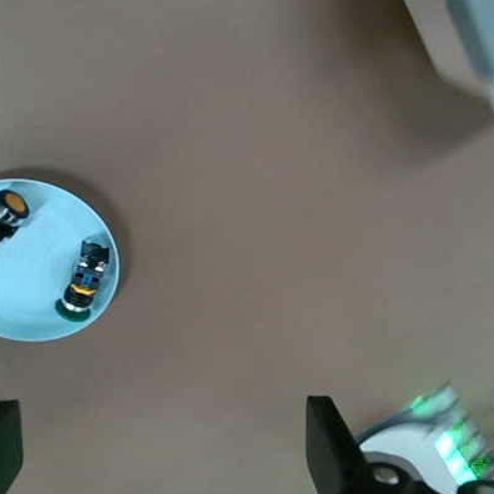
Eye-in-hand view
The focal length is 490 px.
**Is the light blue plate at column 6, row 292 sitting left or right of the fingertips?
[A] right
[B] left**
B

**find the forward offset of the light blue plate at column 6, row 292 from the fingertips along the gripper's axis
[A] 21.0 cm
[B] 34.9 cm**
B

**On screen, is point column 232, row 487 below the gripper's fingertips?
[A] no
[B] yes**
B

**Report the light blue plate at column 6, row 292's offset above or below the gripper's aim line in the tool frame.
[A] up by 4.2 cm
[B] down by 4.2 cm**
B

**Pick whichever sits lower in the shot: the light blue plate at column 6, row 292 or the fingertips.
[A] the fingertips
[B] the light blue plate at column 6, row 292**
A

